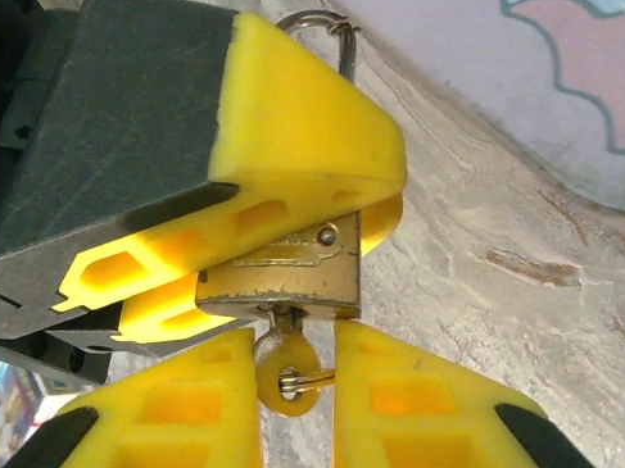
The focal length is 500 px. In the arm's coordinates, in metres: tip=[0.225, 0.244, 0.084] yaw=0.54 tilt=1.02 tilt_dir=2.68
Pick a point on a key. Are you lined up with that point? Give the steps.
Key: at (289, 369)
Spot straight below the gripper: (297, 351)
Gap right in the picture ≈ 0.001 m
Gap up in the picture ≈ -0.003 m
Picture right, in the arm's axes = (cos(yaw), sin(yaw)) = (cos(0.54), sin(0.54)) = (0.858, 0.514)
Picture up, in the arm's axes = (-sin(yaw), cos(yaw)) = (-0.514, 0.858)
Move = gap right × picture right + gap up × picture up = 0.001 × (0.858, 0.514) + (-0.003) × (-0.514, 0.858) = (0.002, -0.002) m
Goal = tip + move = (0.225, 0.244) + (0.002, -0.002) = (0.227, 0.242) m
Length of the move = √(0.002² + (-0.002)²) = 0.003 m
Lined up (within 0.02 m)? 0.003 < 0.02, so yes
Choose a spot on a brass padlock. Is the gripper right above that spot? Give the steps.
Brass padlock: at (284, 267)
Spot straight below the gripper: (297, 351)
Gap right in the picture ≈ 0.005 m, ignoring height (the point only appears left of the landing spot because of the viewpoint)
Gap up in the picture ≈ 0.014 m
Picture right, in the arm's axes = (cos(yaw), sin(yaw)) = (cos(0.54), sin(0.54)) = (0.858, 0.514)
Picture up, in the arm's axes = (-sin(yaw), cos(yaw)) = (-0.514, 0.858)
Move = gap right × picture right + gap up × picture up = 0.005 × (0.858, 0.514) + 0.014 × (-0.514, 0.858) = (-0.003, 0.015) m
Goal = tip + move = (0.225, 0.244) + (-0.003, 0.015) = (0.222, 0.259) m
Length of the move = √((-0.003)² + 0.015²) = 0.015 m
Lined up (within 0.02 m)? 0.015 < 0.02, so yes
